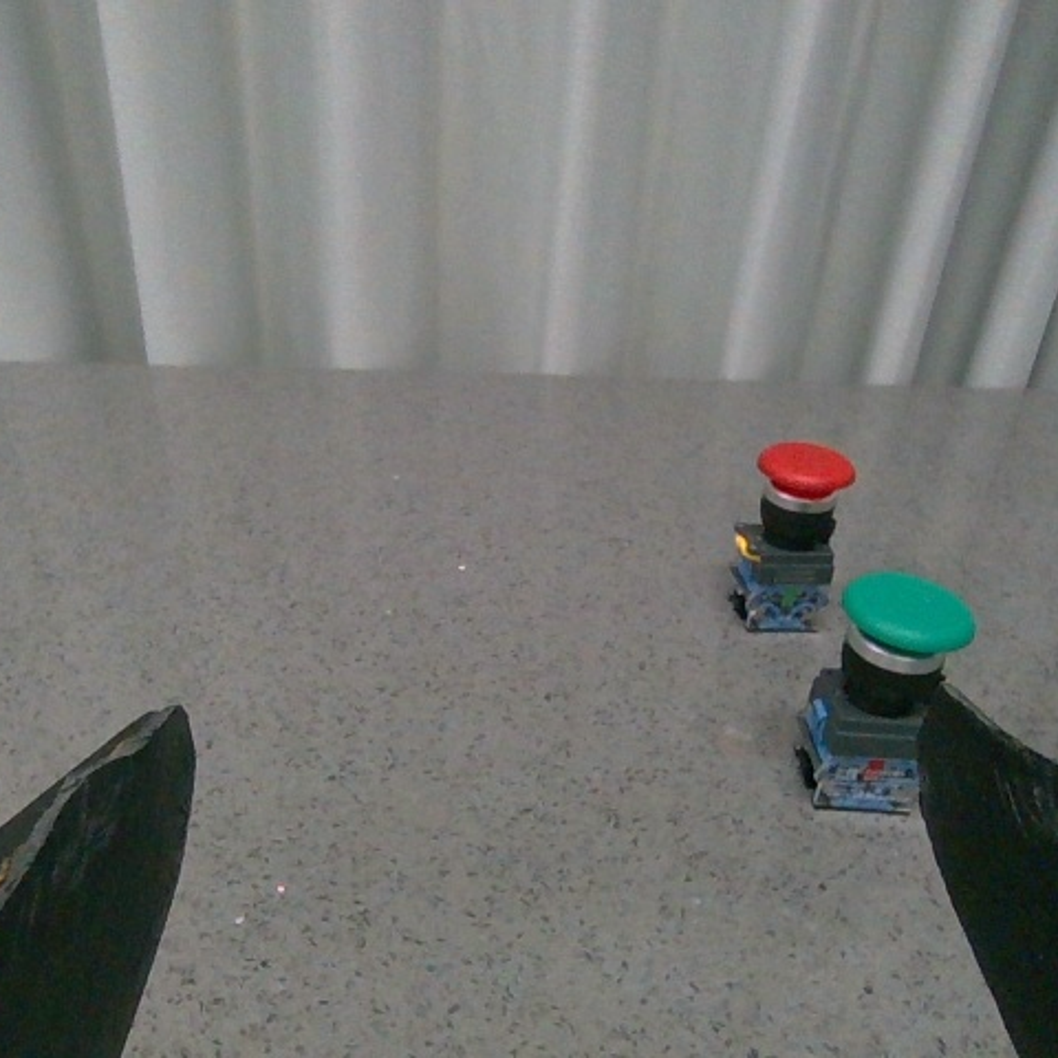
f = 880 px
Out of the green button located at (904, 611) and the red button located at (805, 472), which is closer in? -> The green button is closer.
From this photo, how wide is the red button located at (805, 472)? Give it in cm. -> Best guess: 3.6 centimeters.
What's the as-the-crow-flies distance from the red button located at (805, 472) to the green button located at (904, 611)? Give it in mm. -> They're about 97 millimeters apart.
